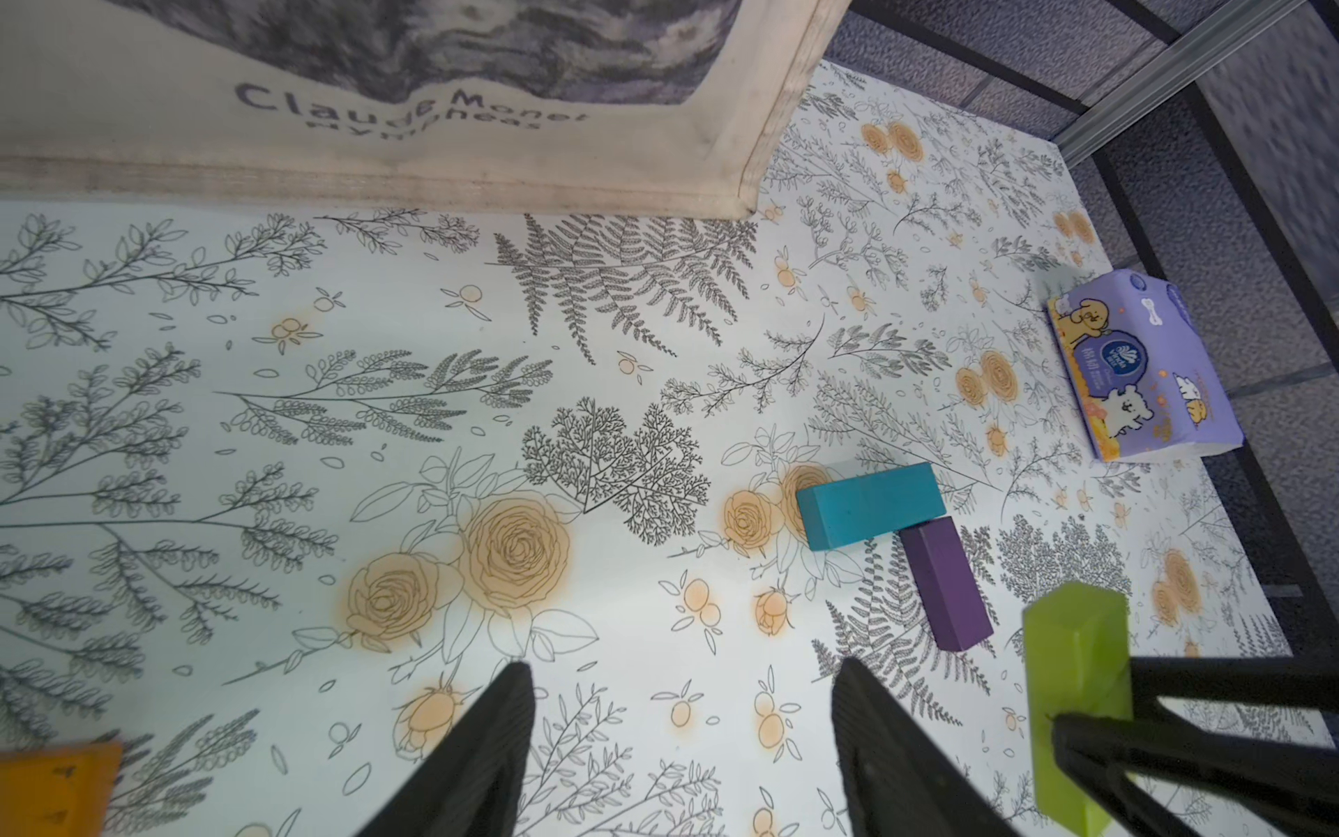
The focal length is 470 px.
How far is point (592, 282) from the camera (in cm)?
23.0
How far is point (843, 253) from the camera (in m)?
0.318
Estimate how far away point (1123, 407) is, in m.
0.358
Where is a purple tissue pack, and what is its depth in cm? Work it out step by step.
Pixel: (1151, 393)
Endpoints: (1110, 272), (1173, 457)
Size in the image = sqrt((1173 - 1110)^2 + (457 - 272)^2) = 195 px
Physical size ≈ 13.8 cm
Depth = focal length * physical size / size in the image = 470 * 13.8 / 195 = 33.3 cm
